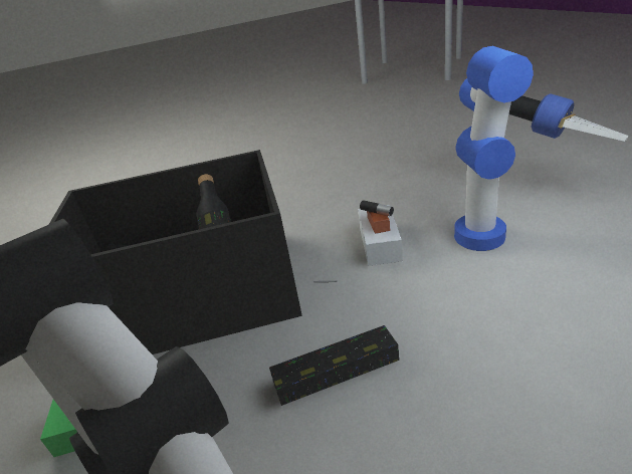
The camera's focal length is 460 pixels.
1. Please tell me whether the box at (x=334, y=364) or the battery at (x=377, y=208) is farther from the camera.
The battery
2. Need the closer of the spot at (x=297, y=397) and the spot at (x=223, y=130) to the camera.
The spot at (x=297, y=397)
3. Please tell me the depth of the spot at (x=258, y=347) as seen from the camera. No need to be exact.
790 mm
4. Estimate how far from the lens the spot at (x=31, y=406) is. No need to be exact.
753 mm
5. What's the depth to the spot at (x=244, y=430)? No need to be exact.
657 mm
